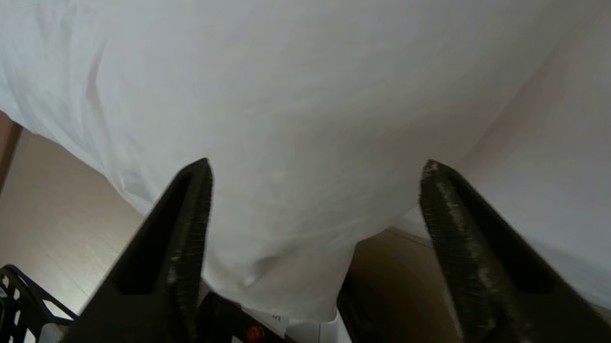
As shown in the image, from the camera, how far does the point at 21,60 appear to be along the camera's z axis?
55.8 centimetres

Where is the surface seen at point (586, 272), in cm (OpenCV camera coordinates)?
(15.6, 5.7, 23.2)

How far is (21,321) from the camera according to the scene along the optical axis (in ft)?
1.94

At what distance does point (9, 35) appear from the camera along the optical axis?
0.58m

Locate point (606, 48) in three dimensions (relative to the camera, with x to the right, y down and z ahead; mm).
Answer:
(154, -63, 219)

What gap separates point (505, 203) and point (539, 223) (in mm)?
20

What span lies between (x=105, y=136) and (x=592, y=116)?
1.343ft

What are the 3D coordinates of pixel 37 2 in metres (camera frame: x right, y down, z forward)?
(-0.357, -0.225, 0.530)

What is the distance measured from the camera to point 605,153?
216 mm

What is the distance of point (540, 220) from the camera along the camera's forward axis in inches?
9.24

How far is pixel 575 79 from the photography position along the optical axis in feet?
0.74

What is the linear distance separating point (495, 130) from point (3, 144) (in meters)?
2.02

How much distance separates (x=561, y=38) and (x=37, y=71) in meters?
0.59

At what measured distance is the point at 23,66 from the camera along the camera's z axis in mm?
559

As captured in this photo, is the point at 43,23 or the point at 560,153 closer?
the point at 560,153

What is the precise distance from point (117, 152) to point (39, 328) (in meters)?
0.36

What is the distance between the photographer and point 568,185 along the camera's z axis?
0.738 ft

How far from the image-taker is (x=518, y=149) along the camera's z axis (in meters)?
0.24

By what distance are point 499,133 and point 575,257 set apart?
0.260 ft
